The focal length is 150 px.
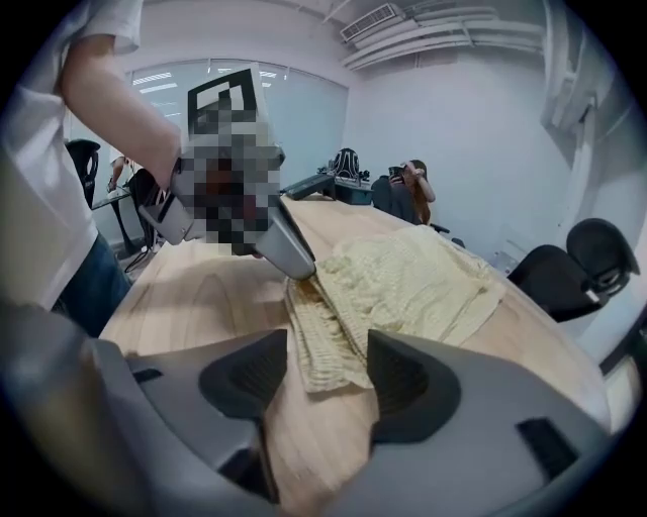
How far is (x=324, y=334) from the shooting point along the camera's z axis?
11.6cm

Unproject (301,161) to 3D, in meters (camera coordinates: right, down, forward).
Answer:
(-0.342, -1.557, 2.237)

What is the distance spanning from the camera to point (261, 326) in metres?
0.12

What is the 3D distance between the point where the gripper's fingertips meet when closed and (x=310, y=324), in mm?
17

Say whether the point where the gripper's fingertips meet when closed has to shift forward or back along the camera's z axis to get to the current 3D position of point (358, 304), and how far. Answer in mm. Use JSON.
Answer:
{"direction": "forward", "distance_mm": 31}

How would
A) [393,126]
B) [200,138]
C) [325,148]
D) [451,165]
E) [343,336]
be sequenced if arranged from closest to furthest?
[200,138] < [343,336] < [451,165] < [393,126] < [325,148]

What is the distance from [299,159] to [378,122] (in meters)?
1.34

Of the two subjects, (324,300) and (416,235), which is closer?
(324,300)

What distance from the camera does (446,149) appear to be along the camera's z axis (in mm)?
1199

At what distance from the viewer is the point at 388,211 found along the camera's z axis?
3.066ft

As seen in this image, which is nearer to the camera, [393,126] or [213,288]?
[213,288]

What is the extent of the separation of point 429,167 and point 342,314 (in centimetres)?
208.5

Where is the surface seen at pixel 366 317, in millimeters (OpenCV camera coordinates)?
(39, 55, 128)

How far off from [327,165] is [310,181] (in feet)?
6.65

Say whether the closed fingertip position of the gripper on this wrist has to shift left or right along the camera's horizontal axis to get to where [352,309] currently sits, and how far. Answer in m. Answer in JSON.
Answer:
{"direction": "right", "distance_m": 0.033}

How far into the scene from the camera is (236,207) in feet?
0.33

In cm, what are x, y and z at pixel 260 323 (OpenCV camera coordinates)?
(-5.6, 6.1, 12.5)

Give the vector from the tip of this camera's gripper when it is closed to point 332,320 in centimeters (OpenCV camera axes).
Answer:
(1.5, 0.3, 2.0)

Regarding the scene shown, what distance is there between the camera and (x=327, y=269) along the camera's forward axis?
163 millimetres

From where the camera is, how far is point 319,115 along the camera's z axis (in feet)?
6.34

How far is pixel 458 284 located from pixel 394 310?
15.8 cm

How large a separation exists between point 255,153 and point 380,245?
208 mm

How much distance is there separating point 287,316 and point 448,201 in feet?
6.46

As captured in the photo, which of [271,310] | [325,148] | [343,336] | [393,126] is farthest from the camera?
[325,148]

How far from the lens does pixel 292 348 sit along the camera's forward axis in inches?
4.48

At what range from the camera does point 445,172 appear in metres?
1.29

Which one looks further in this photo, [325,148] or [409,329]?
[325,148]
